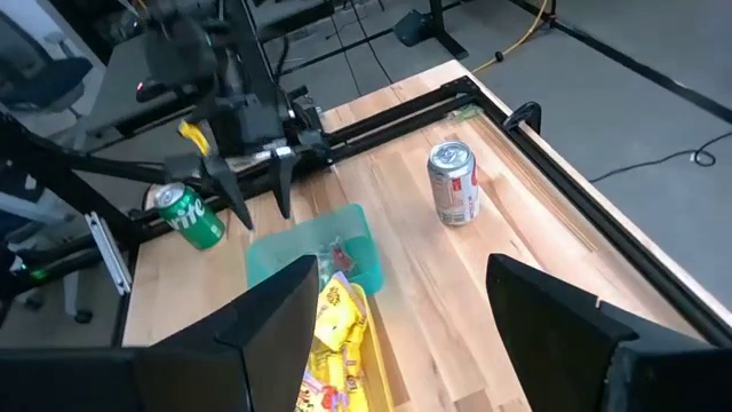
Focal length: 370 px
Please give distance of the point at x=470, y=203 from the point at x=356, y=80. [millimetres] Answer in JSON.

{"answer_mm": 2223}

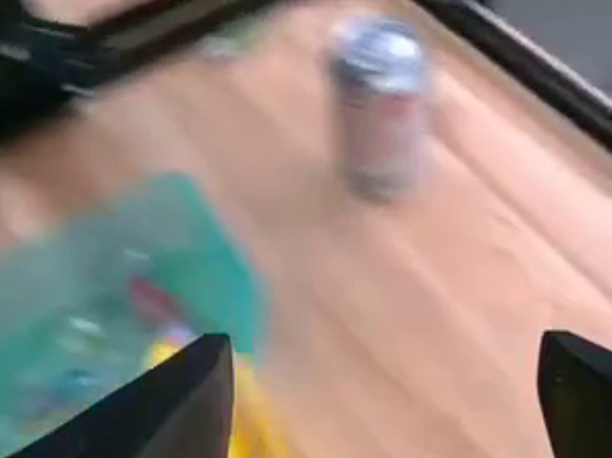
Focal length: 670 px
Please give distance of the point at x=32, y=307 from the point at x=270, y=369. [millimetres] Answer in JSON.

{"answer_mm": 172}

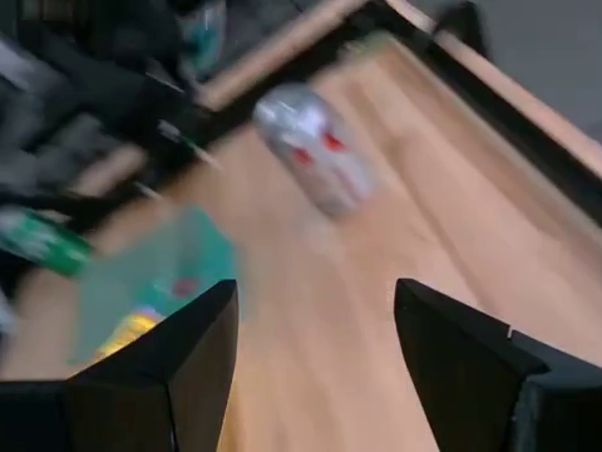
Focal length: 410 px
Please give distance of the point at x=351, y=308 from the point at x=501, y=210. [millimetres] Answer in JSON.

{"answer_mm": 147}

